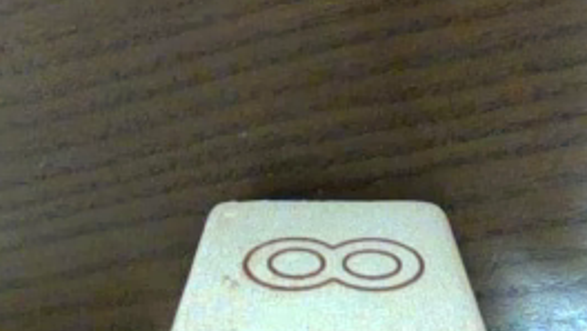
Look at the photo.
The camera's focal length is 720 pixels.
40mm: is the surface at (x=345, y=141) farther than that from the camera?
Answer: Yep.
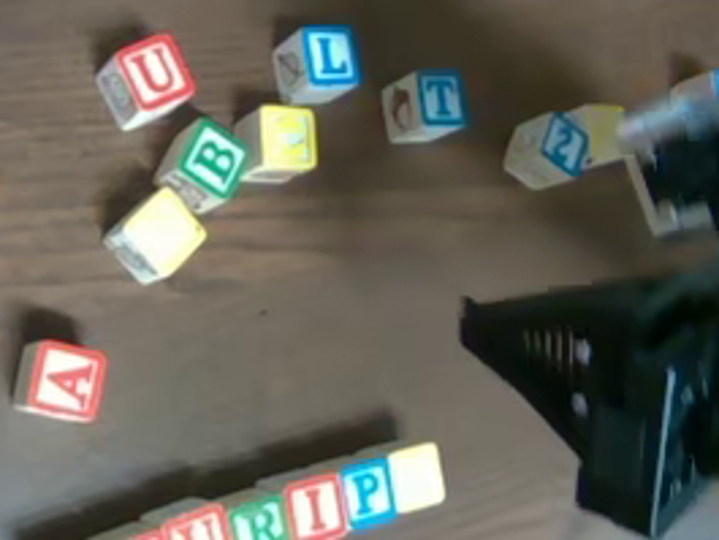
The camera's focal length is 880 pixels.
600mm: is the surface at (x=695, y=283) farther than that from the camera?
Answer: Nope.
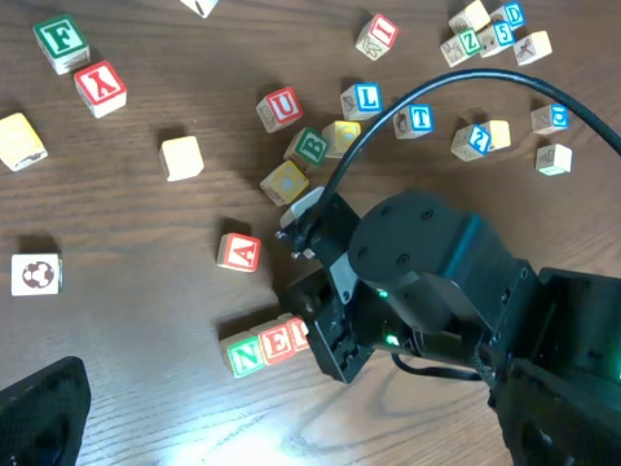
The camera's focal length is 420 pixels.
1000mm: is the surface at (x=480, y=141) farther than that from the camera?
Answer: Nope.
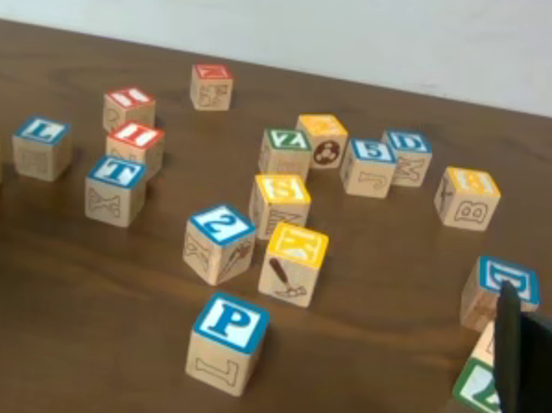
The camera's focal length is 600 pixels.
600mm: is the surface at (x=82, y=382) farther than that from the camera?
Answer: Nope.
